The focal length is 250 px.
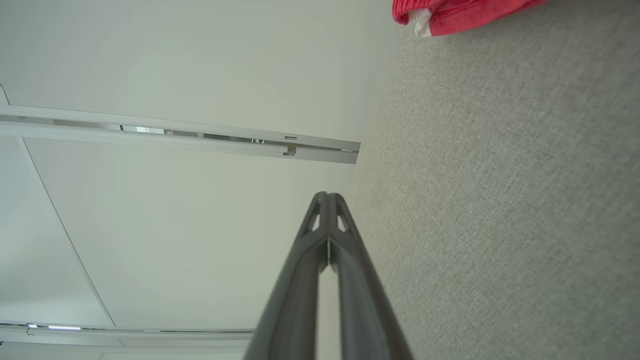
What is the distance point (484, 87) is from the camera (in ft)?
0.531

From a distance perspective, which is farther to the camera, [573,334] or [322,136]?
[322,136]

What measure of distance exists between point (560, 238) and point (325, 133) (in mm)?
616

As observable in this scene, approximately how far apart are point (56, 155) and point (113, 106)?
0.679ft

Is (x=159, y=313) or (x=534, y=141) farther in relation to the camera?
(x=159, y=313)

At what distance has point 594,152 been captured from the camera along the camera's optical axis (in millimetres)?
102

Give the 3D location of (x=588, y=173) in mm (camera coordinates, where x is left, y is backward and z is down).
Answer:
(-118, -104, -3)

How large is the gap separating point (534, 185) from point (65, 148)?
2.980ft

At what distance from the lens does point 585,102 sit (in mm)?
106

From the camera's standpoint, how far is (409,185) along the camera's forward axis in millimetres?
242

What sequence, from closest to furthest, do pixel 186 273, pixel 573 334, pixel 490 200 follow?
pixel 573 334 < pixel 490 200 < pixel 186 273

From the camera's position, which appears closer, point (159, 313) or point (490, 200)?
point (490, 200)

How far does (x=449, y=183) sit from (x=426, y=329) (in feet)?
0.400

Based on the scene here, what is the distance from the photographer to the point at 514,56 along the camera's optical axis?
0.465ft

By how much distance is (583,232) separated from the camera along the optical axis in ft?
0.345

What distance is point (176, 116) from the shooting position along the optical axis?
0.628m

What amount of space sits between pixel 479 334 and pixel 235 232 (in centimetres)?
75.6

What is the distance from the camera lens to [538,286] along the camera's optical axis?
122 millimetres

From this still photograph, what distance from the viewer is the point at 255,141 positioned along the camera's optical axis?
69.3 centimetres

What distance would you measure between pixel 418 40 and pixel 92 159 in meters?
0.802

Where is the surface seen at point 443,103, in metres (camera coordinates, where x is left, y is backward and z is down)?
(-0.101, -0.203, -0.062)

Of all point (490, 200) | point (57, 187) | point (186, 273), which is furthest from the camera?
point (186, 273)

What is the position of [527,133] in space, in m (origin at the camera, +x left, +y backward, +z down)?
(-0.112, -0.132, -0.025)
